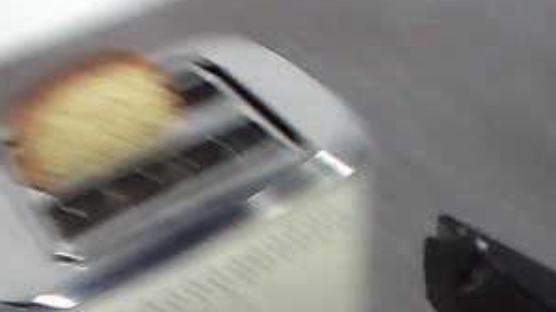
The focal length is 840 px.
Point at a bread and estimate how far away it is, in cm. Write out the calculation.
Pixel: (103, 112)
Edge pixels: (13, 156), (166, 80)
Size in pixels = sqrt((166 - 13)**2 + (156 - 80)**2) = 171 px
Physical size ~ 10.4 cm
Depth = focal length * physical size / size in pixels = 840 * 10.4 / 171 = 51.1 cm
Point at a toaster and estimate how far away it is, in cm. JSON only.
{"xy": [145, 307], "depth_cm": 44.3}
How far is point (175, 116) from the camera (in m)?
0.527
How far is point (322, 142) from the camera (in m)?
0.487
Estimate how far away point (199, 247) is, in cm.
44.3
